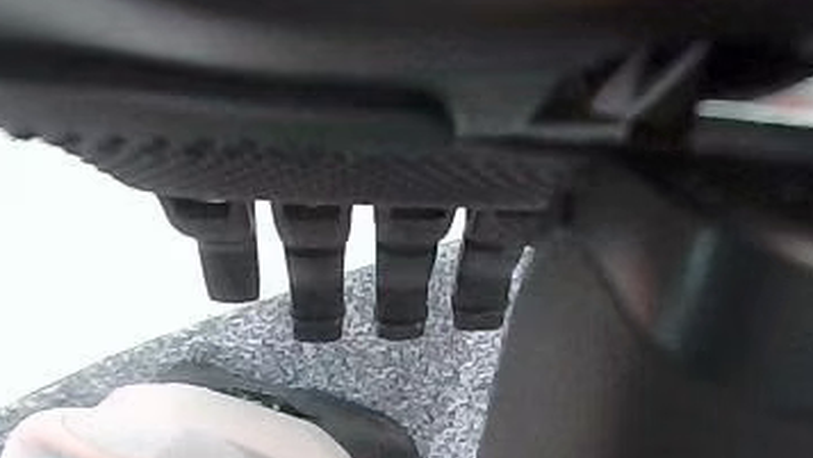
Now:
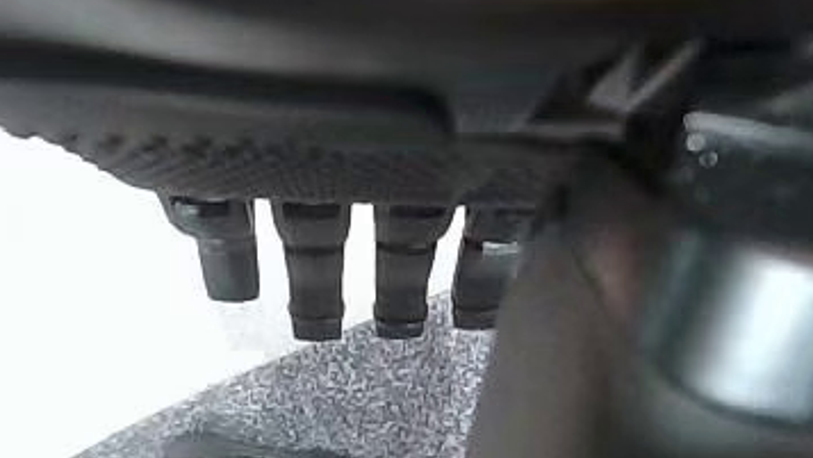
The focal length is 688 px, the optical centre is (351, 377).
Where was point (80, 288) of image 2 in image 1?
[84, 204]
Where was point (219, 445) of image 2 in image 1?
[217, 376]
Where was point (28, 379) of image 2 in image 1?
[24, 294]
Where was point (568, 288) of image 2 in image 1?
on the gripper
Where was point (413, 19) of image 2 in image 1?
on the gripper
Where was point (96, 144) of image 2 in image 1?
on the gripper
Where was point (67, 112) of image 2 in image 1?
on the gripper
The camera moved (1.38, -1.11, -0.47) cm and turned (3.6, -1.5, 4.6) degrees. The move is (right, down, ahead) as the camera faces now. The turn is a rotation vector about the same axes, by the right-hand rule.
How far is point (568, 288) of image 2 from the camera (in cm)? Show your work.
Match in image 1: it moves with the camera, so can't triangulate
Estimated depth ~ 6.4 cm
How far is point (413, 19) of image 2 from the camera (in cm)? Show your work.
Match in image 1: it moves with the camera, so can't triangulate
Estimated depth ~ 4.8 cm
